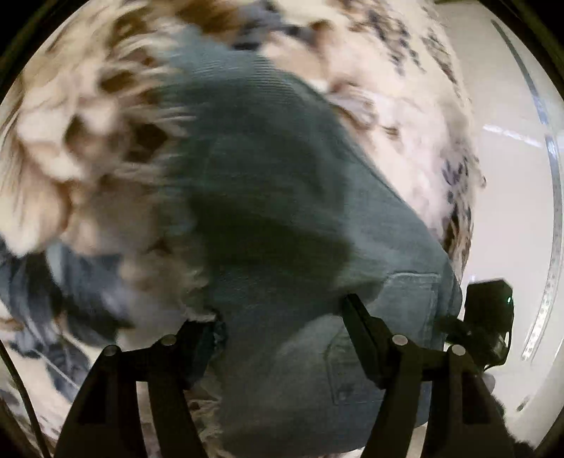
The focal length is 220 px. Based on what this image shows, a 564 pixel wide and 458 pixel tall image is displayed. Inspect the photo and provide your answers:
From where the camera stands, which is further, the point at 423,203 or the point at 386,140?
the point at 423,203

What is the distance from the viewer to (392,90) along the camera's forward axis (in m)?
0.15

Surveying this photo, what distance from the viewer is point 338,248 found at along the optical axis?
11.6 centimetres

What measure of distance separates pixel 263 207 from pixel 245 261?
0.03 meters

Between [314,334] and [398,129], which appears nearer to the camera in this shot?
[314,334]

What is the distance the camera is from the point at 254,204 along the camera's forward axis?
0.314ft

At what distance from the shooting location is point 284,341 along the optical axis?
11.3 cm

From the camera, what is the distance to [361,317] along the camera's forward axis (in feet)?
0.31

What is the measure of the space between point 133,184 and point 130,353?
0.07 m

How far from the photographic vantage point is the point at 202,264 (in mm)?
94

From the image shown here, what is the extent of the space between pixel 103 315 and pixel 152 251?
0.159ft

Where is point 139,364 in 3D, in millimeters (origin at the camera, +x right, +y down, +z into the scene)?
(-56, 49, 60)

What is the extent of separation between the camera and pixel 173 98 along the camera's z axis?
0.07m

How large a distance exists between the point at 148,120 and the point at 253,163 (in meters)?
0.05

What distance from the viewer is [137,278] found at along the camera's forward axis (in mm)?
85

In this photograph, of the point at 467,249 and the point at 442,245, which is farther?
the point at 467,249

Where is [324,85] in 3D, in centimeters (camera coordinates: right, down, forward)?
(2.7, -10.3, 11.6)

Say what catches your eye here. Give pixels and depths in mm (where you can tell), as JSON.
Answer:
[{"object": "back pocket", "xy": [405, 299]}, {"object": "blue denim pants", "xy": [282, 211], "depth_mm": 101}, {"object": "pale floor", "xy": [511, 176]}]
